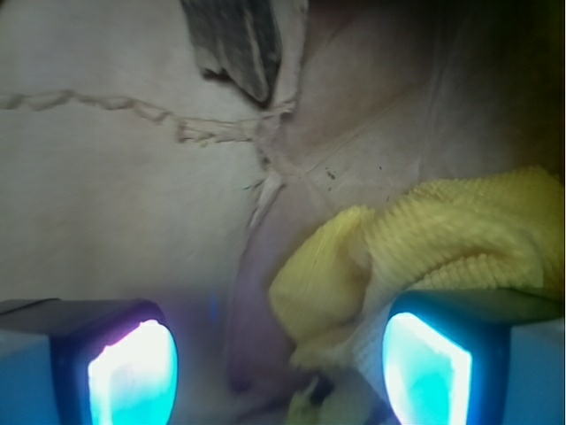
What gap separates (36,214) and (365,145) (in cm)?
11.2

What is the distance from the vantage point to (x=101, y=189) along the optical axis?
0.307 feet

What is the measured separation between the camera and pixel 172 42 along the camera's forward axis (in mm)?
91

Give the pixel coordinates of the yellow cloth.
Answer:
(416, 257)

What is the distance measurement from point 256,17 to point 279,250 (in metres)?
0.07

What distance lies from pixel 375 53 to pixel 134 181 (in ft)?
0.29

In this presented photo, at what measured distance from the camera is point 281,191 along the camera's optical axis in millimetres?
97

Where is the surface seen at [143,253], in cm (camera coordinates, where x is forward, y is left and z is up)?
(9.7, 4.2, -1.2)

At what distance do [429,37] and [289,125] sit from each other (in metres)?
0.06

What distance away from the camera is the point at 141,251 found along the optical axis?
9.7 centimetres

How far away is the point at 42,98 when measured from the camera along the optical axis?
0.09 metres

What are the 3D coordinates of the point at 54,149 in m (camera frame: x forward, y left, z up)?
(0.090, 0.070, 0.022)

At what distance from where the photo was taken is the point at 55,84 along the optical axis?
0.09 meters

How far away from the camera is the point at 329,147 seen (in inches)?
3.83

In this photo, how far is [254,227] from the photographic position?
99mm
